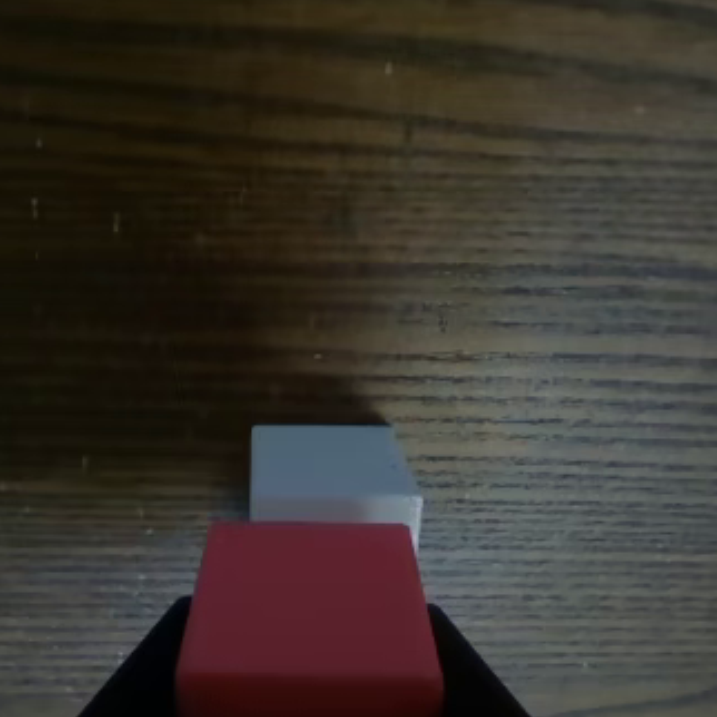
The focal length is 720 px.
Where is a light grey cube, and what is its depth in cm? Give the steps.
Location: (328, 479)
Edge pixels: (249, 477), (416, 487)
Span in pixels = √((416 − 249)² + (487 − 477)²) = 167 px
Physical span ≈ 2.5 cm
Depth = focal length × physical span ÷ span in pixels = 720 × 2.5 ÷ 167 = 10.8 cm
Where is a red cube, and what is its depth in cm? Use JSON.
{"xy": [308, 591], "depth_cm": 8.3}
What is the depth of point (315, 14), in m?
0.109
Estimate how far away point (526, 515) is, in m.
0.141
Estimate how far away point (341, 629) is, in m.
0.077
